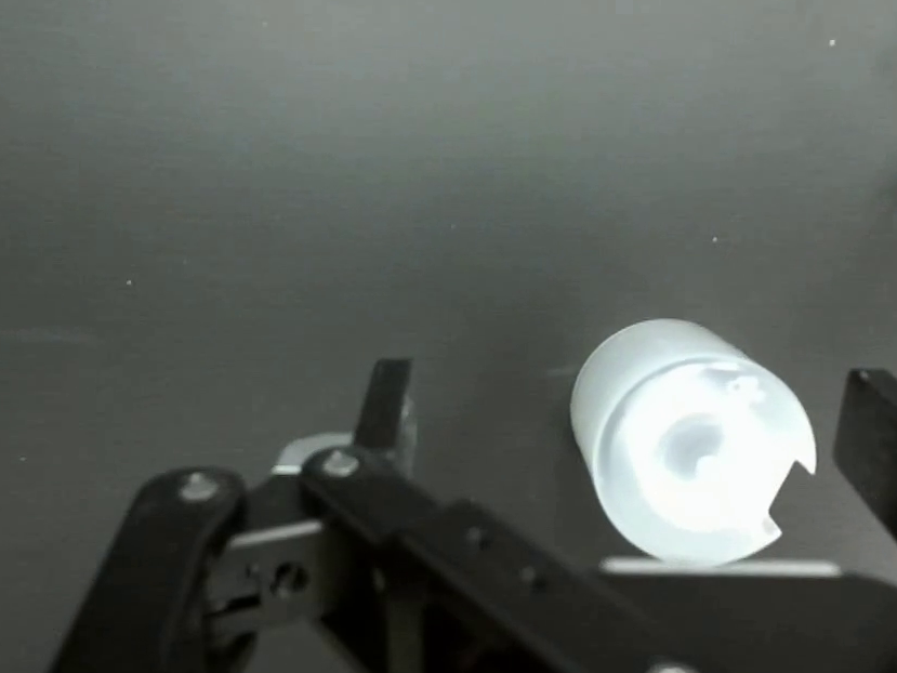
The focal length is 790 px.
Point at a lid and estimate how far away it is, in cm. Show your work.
Position in the image: (655, 384)
Edge pixels: (579, 374), (771, 505)
Size in the image = √((771 - 579)² + (505 - 374)²) = 232 px
Real size ≈ 6.7 cm
Depth = focal length · real size / size in the image = 790 · 6.7 / 232 = 22.8 cm
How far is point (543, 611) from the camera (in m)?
0.080
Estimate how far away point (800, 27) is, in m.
0.241
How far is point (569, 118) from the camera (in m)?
0.245
